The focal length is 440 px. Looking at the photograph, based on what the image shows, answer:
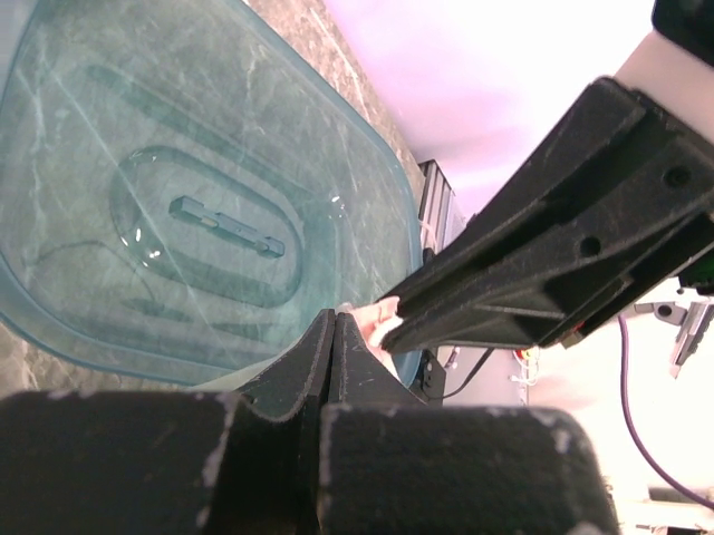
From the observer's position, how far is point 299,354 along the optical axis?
0.333 ft

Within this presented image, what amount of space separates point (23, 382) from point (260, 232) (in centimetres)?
20.2

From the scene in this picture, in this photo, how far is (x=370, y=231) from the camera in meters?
0.54

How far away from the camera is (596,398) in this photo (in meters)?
1.19

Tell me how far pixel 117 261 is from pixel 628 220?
10.65 inches

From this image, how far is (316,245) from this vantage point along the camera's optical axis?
44.0cm

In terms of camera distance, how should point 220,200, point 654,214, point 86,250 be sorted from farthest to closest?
point 220,200 → point 86,250 → point 654,214

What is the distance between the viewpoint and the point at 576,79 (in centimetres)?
60.7

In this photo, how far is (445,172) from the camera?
2.584 ft

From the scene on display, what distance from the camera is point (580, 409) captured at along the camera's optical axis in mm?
1221

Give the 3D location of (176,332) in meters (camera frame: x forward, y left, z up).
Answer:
(0.294, 0.121, -0.042)

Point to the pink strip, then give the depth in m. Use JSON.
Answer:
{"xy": [383, 321], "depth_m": 0.164}

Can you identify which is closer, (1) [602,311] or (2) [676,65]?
(2) [676,65]

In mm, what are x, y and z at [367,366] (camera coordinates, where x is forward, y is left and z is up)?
(96, -3, -21)

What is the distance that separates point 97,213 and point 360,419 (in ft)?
0.94

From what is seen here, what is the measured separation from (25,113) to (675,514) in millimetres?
1339

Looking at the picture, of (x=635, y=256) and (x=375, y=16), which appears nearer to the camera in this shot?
(x=635, y=256)

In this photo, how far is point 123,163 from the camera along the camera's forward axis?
0.28m
